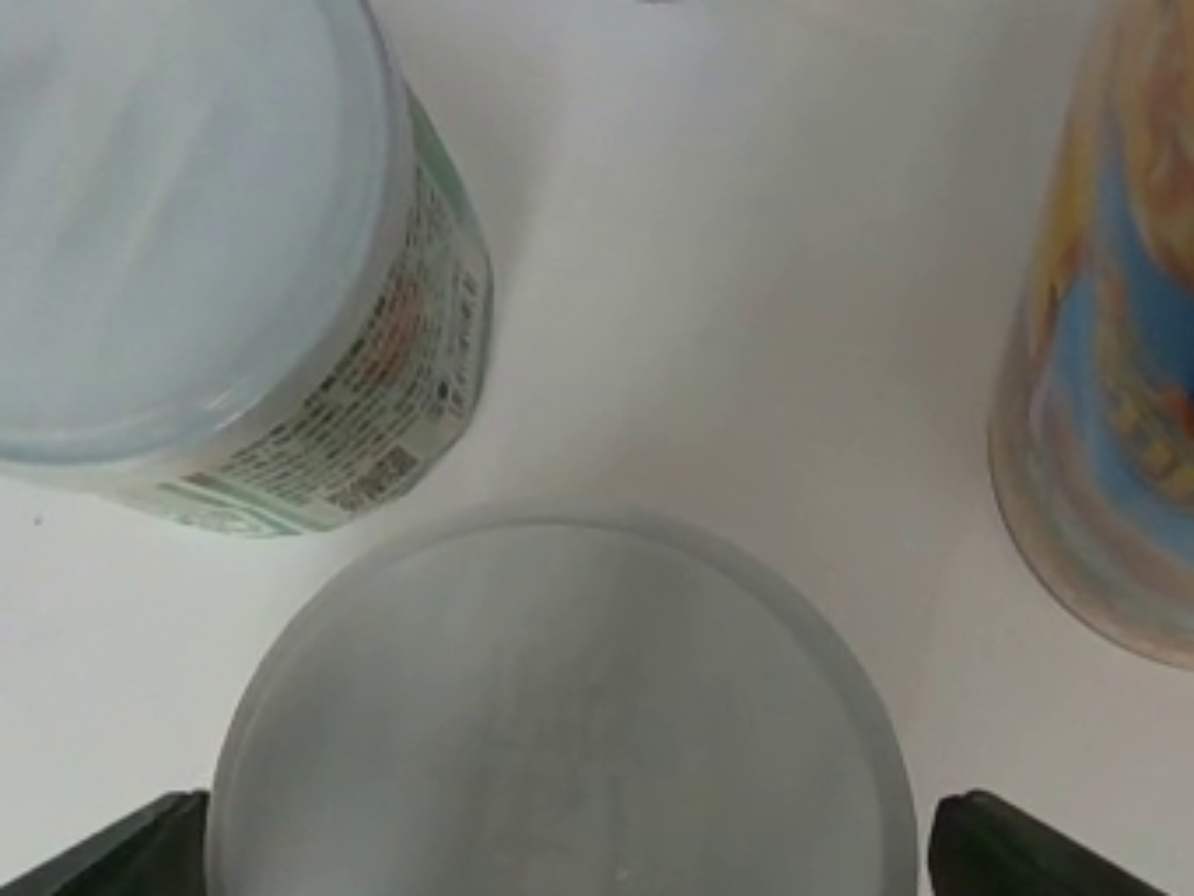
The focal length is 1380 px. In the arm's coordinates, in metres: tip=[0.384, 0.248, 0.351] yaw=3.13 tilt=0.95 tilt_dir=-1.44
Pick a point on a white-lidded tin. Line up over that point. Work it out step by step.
White-lidded tin: at (134, 239)
Spot straight below the gripper: (573, 795)
Offset right in the picture ~ -0.040 m
Offset up in the picture ~ 0.057 m
Picture right, in the arm's axes = (cos(yaw), sin(yaw)) = (cos(3.13), sin(3.13)) = (-1.000, 0.012)
Picture up, in the arm's axes = (-sin(yaw), cos(yaw)) = (-0.012, -1.000)
Move = offset right * picture right + offset up * picture up = -0.040 * (-1.000, 0.012) + 0.057 * (-0.012, -1.000) = (0.039, -0.057) m
New position = tip + move = (0.384, 0.248) + (0.039, -0.057) = (0.423, 0.191) m
Distance to move = sqrt(0.039**2 + (-0.057)**2) = 0.069 m
Lined up before moving (within 0.02 m)? 0.069 >= 0.02, so no
